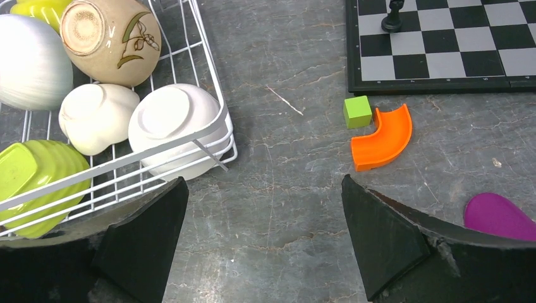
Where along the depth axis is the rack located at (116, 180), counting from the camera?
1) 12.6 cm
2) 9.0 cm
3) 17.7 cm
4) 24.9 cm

4

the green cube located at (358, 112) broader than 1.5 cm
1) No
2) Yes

2

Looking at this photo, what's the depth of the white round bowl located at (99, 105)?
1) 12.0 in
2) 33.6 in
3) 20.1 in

1

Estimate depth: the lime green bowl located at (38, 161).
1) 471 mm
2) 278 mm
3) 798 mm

2

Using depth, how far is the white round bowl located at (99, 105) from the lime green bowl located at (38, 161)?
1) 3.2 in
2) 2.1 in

1

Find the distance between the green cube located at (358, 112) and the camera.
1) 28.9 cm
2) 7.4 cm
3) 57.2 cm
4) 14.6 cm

1

